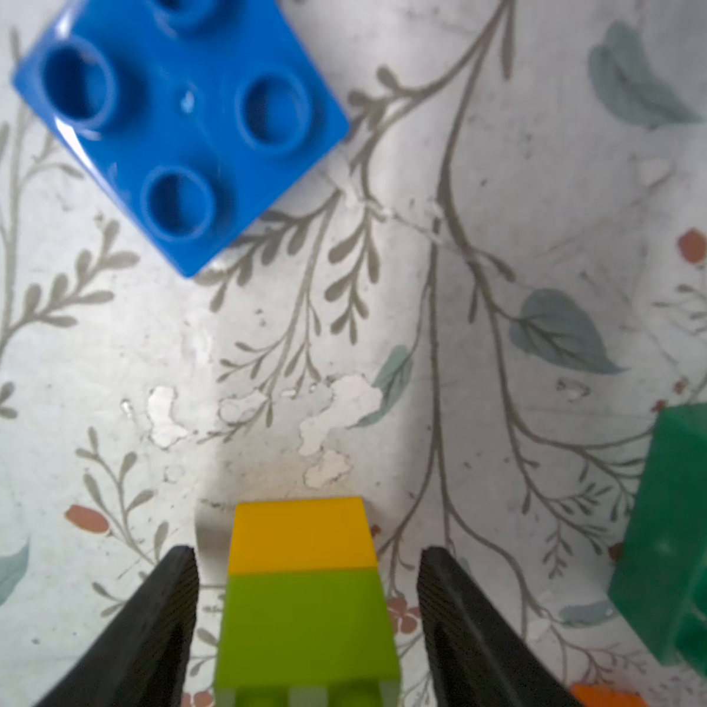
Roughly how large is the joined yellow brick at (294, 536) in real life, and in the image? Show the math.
Actual span ≈ 3.2 cm
Edges: (231, 539), (371, 533)
Span in pixels = √((371 − 231)² + (539 − 533)²) = 140 px
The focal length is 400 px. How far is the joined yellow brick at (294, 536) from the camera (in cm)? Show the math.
Distance from the camera = focal length × actual span / span in pixels = 400 × 3.2 / 140 = 9.1 cm
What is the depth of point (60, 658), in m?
0.116
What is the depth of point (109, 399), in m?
0.087
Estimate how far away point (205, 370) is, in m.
0.086
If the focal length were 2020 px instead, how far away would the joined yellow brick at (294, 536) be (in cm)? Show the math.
Distance from the camera = focal length × actual span / span in pixels = 2020 × 3.2 / 140 = 46.2 cm
